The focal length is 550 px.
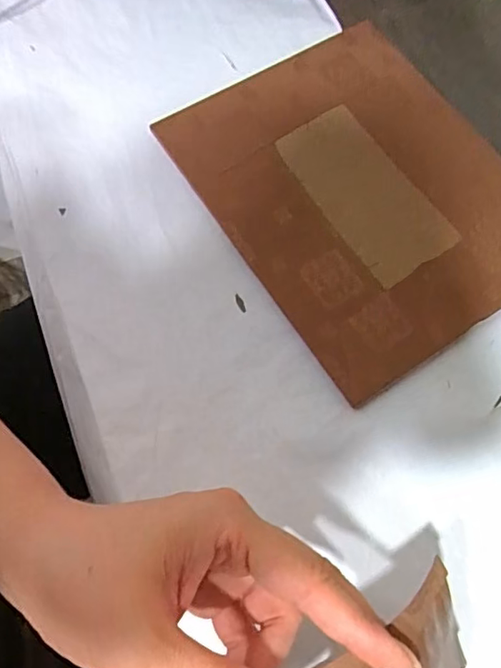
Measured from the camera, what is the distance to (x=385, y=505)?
289mm

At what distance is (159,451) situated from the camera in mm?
304

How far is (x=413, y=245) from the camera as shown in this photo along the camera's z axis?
1.110 ft

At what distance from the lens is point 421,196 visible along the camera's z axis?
0.351m

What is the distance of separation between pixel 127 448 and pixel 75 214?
0.520 feet

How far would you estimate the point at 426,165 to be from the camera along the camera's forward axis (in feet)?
1.172

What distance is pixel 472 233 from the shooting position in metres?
0.341

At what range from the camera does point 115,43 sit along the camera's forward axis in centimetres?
41.3

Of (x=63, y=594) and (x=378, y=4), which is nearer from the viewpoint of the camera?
(x=63, y=594)

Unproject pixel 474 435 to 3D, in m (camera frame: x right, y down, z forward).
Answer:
(0.124, 0.056, 0.297)

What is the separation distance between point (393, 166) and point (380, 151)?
0.051 feet

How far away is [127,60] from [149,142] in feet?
0.255

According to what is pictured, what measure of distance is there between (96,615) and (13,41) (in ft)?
1.323

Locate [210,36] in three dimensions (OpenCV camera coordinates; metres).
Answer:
(-0.029, -0.217, 0.404)

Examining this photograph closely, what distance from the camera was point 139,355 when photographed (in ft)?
1.073

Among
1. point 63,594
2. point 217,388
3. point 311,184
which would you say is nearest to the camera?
point 63,594

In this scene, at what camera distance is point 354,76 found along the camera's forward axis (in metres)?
0.387

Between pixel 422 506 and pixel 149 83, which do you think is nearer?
pixel 422 506

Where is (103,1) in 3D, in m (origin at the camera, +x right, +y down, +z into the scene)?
(-0.111, -0.253, 0.425)

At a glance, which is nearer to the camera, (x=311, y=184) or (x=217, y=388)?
(x=217, y=388)

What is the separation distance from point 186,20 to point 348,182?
18.4cm

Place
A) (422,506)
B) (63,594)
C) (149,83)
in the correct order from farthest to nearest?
1. (149,83)
2. (422,506)
3. (63,594)

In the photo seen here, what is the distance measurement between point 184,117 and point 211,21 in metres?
0.091
